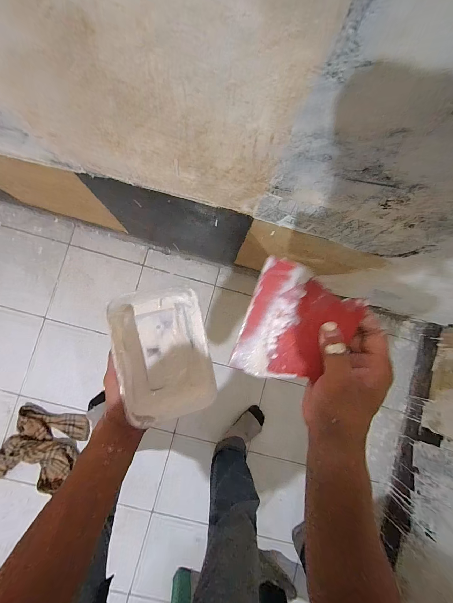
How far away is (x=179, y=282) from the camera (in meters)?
1.02

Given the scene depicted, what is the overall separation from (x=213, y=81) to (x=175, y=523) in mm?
1326

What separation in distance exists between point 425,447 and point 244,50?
4.262 ft

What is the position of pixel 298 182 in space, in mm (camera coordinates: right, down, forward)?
(106, -175, 369)

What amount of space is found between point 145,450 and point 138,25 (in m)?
1.12

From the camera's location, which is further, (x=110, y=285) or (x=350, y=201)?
(x=110, y=285)

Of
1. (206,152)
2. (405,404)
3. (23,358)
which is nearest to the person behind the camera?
(206,152)

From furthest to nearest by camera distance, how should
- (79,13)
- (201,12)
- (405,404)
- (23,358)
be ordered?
(405,404), (23,358), (79,13), (201,12)

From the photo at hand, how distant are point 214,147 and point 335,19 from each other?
19.8 cm

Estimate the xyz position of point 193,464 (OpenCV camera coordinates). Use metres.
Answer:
(-0.131, 0.649, 0.998)

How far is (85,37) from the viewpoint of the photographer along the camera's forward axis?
0.24 metres

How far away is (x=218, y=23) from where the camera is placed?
200 millimetres

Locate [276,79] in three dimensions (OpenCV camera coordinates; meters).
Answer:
(0.046, -0.204, 0.230)

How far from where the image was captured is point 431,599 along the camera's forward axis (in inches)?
32.31

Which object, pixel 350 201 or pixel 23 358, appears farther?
pixel 23 358

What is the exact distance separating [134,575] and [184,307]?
3.928ft

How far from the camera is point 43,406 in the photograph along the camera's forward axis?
3.160 ft

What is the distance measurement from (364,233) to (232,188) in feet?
0.82

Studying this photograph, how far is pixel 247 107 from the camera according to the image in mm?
268

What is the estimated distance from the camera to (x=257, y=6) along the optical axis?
183 millimetres

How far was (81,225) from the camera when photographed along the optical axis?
3.315ft

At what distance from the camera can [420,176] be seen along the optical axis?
292 mm

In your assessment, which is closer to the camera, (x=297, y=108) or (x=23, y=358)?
(x=297, y=108)
